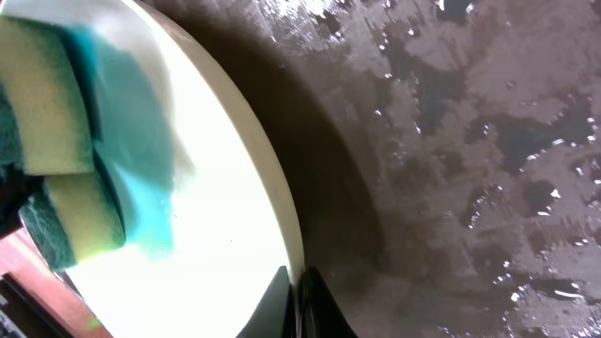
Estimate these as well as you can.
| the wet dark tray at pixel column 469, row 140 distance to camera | 0.073 metres |
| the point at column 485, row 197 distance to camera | 0.076 metres |
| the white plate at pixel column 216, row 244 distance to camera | 0.126 metres |
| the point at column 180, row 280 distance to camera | 0.148 metres |
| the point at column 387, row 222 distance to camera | 0.091 metres |
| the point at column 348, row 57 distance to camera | 0.081 metres |
